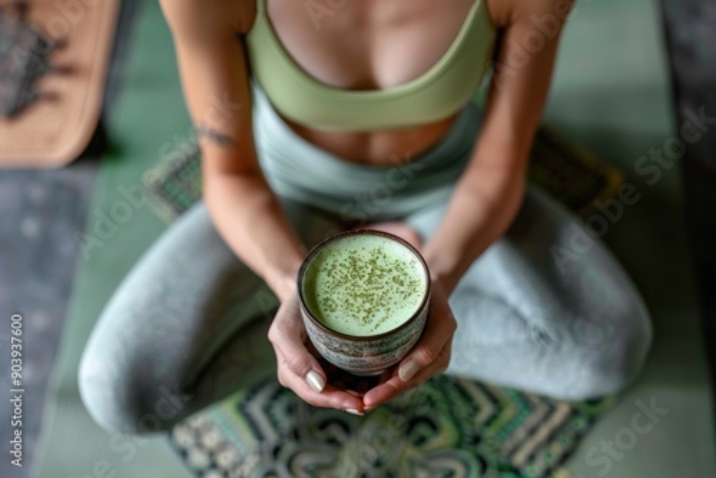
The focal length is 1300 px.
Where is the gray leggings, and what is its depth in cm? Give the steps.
Location: (491, 304)
Edge pixels: (100, 316), (625, 274)
Size in the image = √((625 − 100)² + (316 − 274)²) = 527 px
Physical size ≈ 53.8 cm
Distance from the camera = focal length × physical size ÷ size in the image = 1300 × 53.8 ÷ 527 = 132.7 cm
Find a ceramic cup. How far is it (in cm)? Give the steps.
Location: (364, 299)
Edge pixels: (364, 229), (364, 375)
Size in the image = 375 − 229 = 146 px
Physical size ≈ 10.9 cm
Distance from the camera = focal length × physical size ÷ size in the image = 1300 × 10.9 ÷ 146 = 97.1 cm
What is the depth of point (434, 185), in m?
1.332
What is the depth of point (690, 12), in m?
1.807
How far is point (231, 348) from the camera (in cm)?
135.4
